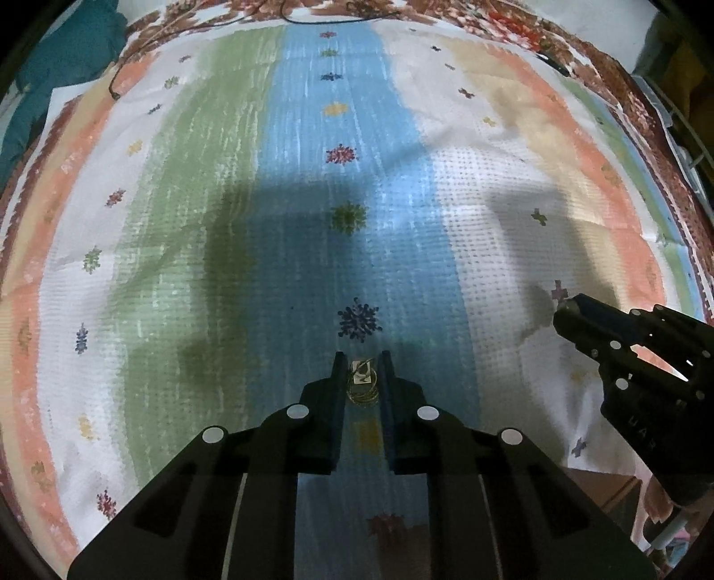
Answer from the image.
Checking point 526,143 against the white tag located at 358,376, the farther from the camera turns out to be point 526,143.
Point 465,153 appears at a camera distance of 172 millimeters.
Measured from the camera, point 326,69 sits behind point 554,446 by 77 millimeters.
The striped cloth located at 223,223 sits 144 millimeters from the camera.
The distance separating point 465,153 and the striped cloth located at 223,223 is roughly 172 millimeters.
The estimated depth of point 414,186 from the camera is 161 millimeters.
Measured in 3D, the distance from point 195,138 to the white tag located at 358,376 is 213 millimeters.
